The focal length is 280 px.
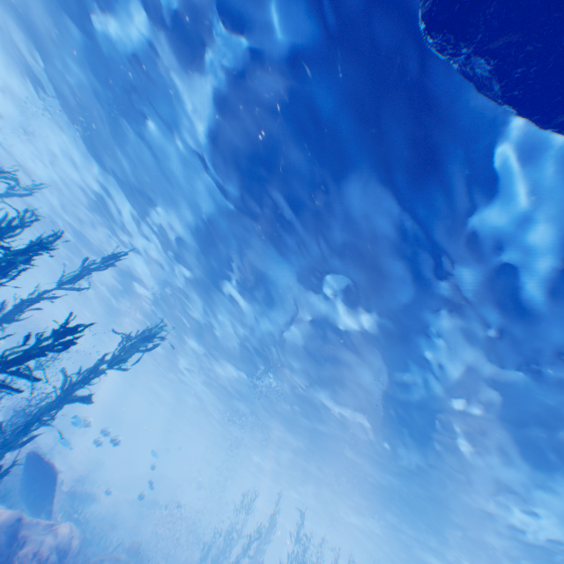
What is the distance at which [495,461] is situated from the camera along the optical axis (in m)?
13.0

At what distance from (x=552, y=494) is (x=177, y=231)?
21458 millimetres

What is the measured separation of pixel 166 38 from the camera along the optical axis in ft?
29.8

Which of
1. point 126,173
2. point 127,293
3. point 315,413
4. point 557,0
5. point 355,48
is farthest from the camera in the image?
point 127,293

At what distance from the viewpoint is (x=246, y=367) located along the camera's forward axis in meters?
21.2

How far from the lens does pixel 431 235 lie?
8.45 metres

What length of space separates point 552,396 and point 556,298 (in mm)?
4190

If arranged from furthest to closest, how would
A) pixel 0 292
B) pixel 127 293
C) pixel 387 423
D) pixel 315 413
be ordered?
pixel 0 292
pixel 127 293
pixel 315 413
pixel 387 423

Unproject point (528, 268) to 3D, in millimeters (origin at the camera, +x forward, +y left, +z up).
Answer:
(7637, -6670, 370)

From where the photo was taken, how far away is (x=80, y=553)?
13.2 m

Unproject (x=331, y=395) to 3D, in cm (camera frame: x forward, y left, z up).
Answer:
(1712, -302, -688)

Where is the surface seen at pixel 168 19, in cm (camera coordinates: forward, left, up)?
(869, 349, 808)

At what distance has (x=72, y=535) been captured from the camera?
952 centimetres

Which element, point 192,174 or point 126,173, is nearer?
point 192,174

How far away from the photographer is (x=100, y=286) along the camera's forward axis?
2797cm

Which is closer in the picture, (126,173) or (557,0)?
(557,0)

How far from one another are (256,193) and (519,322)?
977 centimetres

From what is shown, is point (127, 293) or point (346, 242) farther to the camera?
point (127, 293)

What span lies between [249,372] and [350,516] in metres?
22.9

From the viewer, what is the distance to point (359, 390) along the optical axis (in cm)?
1529

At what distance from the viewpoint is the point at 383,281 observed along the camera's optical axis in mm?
10305

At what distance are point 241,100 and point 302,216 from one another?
4.19 metres

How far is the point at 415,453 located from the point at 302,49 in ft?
63.8
